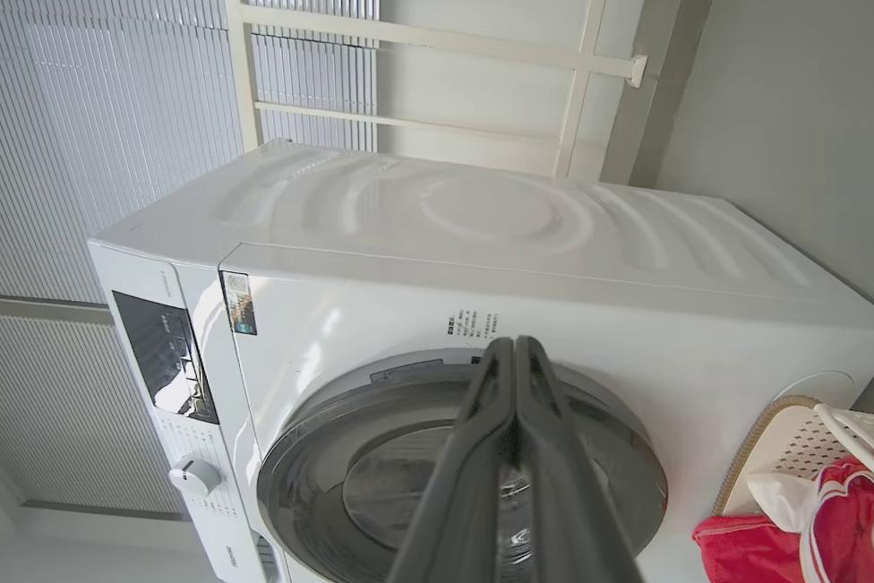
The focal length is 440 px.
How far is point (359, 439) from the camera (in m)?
0.479
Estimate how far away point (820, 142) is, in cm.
62.8
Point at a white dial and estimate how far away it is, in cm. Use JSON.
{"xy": [192, 475], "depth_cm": 52.8}
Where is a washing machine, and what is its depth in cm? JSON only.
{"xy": [316, 282], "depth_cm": 40.3}
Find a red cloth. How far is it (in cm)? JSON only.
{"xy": [857, 560], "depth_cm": 40.5}
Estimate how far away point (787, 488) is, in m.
0.500
